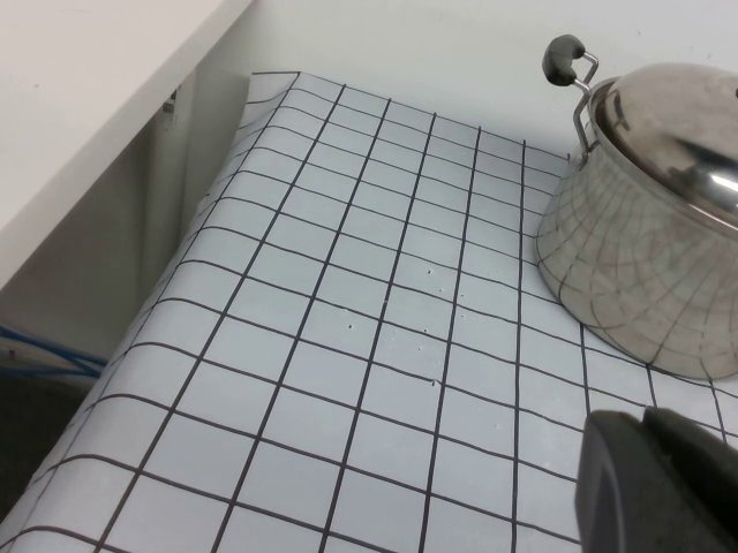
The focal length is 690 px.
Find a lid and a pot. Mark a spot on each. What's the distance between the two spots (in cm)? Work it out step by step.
Lid: at (670, 114), depth ≈ 46.6 cm
Pot: at (637, 241), depth ≈ 47.2 cm
Difference across the image ≈ 8.6 cm
Depth difference = 47.2 − 46.6 = 0.6 cm
Distance = √(difference across the image² + depth difference²) = √(8.6² + 0.6²) = 8.6 cm
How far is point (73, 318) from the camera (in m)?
0.93
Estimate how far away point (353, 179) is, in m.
0.60
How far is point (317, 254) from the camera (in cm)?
51.4
